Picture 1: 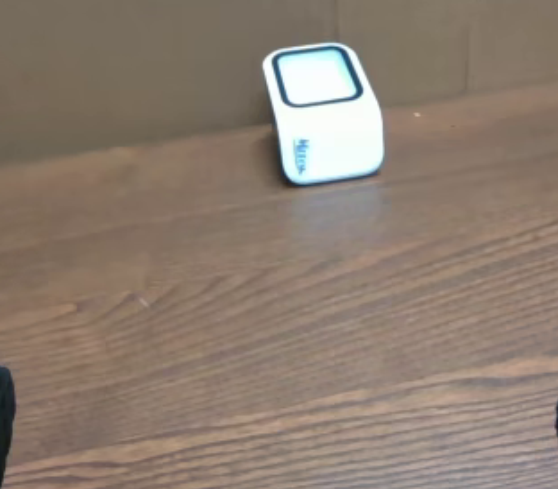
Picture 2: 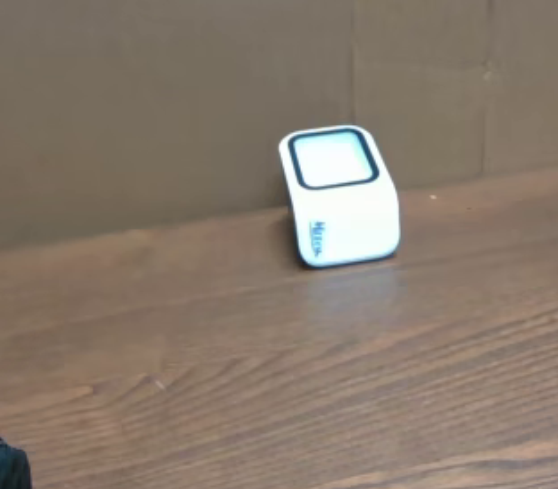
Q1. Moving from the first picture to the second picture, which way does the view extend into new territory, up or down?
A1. Up

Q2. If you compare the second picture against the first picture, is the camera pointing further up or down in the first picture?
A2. Down

